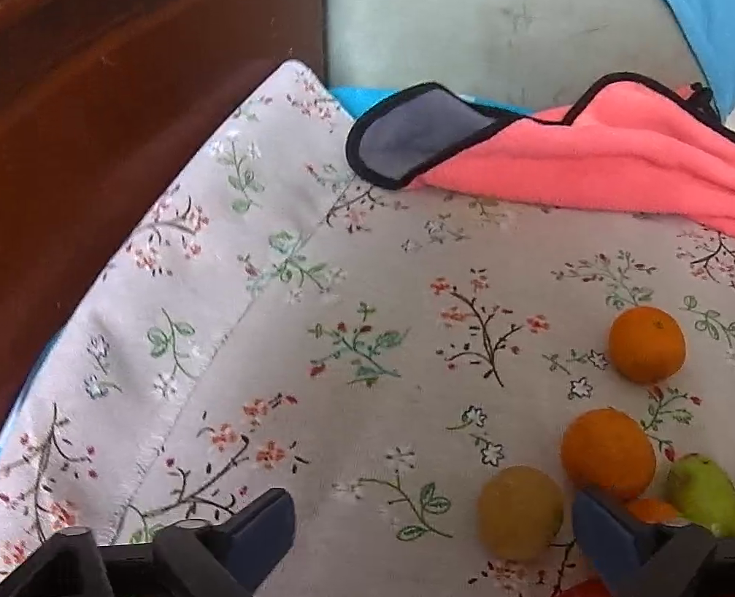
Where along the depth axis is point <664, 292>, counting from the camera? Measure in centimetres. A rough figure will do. 24 cm.
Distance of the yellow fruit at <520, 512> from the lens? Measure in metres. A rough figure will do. 0.15 m.
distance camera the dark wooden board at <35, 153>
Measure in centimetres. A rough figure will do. 17 cm.
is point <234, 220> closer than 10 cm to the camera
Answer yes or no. No.
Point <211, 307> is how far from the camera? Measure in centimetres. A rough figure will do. 23 cm.
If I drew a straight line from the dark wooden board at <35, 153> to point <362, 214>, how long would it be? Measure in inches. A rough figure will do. 7 in.
